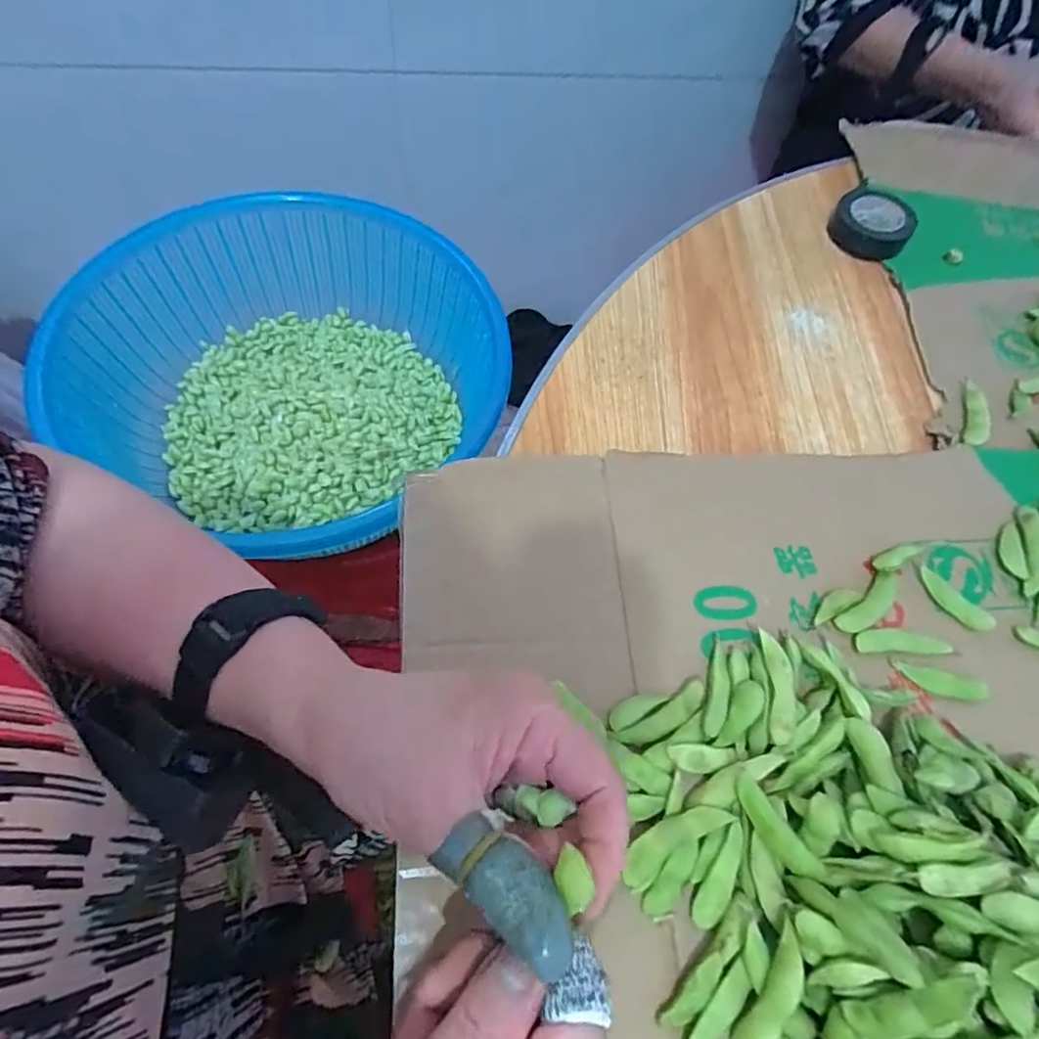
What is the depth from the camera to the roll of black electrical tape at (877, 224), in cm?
48.3
